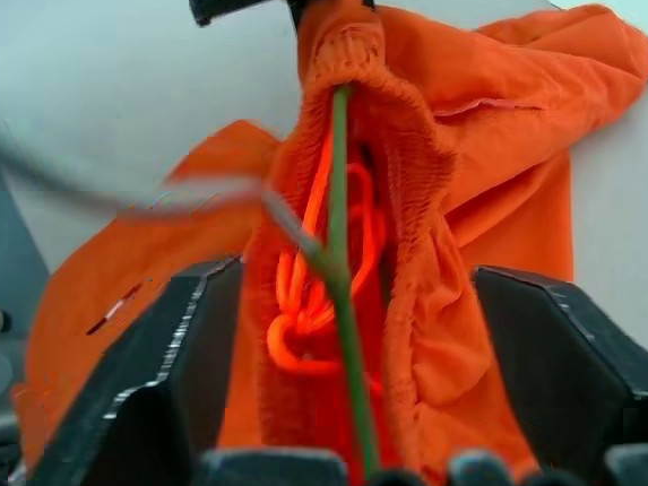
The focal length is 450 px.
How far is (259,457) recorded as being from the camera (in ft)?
0.184

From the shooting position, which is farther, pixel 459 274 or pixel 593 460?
pixel 459 274

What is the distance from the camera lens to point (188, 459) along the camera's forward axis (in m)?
0.064

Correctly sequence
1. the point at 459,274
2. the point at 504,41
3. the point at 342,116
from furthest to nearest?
the point at 504,41, the point at 459,274, the point at 342,116

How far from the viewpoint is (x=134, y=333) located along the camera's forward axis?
2.62 inches

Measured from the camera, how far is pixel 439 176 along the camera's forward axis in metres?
0.140

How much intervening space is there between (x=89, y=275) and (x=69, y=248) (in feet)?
0.086

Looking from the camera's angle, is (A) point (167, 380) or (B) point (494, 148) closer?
(A) point (167, 380)

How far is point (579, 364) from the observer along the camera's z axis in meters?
0.066

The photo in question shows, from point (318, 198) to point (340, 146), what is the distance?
16 mm

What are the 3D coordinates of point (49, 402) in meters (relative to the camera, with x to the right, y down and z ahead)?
(-0.135, 0.079, 0.218)

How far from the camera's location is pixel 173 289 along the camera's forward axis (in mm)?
75

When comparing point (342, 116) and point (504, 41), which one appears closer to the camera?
point (342, 116)

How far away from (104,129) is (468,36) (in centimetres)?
23.2

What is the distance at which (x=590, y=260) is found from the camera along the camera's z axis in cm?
23.7

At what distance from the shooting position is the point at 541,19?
0.283 meters

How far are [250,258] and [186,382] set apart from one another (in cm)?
7.0

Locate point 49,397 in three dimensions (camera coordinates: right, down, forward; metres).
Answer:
(-0.136, 0.076, 0.219)

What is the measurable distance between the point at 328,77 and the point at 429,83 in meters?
0.104

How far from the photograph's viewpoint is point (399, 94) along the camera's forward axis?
0.131 meters

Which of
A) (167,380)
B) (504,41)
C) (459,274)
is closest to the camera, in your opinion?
(167,380)

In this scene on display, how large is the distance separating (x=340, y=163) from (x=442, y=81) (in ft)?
0.389

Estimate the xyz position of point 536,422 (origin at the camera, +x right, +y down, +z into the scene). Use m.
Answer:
(0.037, 0.031, 0.076)
